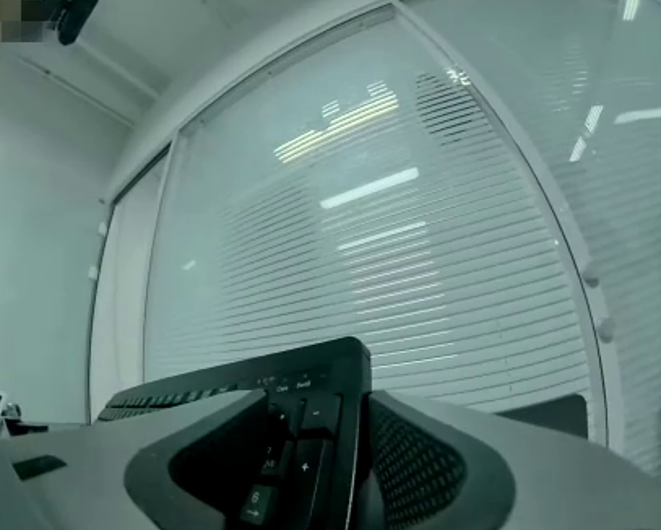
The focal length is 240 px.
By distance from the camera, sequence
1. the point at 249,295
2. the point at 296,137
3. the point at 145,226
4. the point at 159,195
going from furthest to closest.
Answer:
the point at 145,226, the point at 159,195, the point at 296,137, the point at 249,295

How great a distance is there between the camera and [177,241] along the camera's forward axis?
80.2 cm

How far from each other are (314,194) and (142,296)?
30.31 inches

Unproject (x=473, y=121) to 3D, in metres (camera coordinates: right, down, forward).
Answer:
(0.310, -0.311, 0.445)

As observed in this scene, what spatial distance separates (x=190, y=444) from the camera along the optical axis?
56 millimetres

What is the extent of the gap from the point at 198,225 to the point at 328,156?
0.497 m

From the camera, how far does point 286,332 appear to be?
19.52 inches

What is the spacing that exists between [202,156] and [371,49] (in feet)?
2.565

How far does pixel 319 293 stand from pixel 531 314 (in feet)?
1.244

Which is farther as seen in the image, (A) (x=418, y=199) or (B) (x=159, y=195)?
(B) (x=159, y=195)

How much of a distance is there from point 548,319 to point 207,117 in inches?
57.51

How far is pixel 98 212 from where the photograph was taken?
1.283m

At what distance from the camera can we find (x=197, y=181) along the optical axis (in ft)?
2.868

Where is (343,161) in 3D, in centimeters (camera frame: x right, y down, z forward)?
(3.2, -25.1, 56.8)

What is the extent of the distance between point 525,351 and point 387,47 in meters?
0.916

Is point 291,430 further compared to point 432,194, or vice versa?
point 432,194

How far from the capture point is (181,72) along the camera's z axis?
1486 millimetres

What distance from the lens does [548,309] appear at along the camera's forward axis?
30.4cm

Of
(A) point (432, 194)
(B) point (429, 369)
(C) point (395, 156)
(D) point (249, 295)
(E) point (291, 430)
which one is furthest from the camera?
(D) point (249, 295)

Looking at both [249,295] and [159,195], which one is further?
[159,195]

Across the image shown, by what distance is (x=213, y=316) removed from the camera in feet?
1.996

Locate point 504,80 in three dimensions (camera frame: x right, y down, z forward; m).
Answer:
(0.405, -0.429, 0.422)

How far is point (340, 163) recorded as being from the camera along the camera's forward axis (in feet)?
1.870
